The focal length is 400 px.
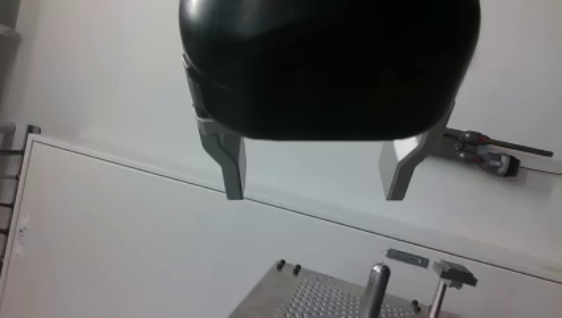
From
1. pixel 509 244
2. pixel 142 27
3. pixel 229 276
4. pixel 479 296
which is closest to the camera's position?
pixel 479 296

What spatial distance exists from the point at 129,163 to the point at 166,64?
45.4cm

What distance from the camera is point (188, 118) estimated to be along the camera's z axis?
1.523 meters

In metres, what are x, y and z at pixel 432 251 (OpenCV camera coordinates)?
(0.410, 0.222, 1.126)

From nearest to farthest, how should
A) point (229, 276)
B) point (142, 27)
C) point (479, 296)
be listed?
point (479, 296)
point (229, 276)
point (142, 27)

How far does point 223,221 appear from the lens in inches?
48.79

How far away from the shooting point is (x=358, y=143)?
1.422 metres

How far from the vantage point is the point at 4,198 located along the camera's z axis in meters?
1.641

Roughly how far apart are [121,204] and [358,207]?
2.618 ft

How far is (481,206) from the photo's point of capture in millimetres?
1340

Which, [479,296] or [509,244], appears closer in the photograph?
[479,296]

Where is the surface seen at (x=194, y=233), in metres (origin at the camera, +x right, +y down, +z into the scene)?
(-0.286, 0.195, 1.260)

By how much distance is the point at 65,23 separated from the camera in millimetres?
1615

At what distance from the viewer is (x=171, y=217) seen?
127.4 cm

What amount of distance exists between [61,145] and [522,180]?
1.525 meters

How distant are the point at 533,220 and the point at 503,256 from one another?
220 millimetres

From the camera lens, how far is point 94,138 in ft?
5.284

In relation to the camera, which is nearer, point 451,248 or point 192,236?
point 451,248

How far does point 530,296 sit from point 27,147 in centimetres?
161.7

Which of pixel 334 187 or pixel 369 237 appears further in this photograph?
pixel 334 187

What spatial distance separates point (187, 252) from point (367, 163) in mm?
677

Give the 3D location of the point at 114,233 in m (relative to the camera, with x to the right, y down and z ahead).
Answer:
(-0.557, 0.203, 1.318)

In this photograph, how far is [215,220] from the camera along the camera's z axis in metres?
1.244
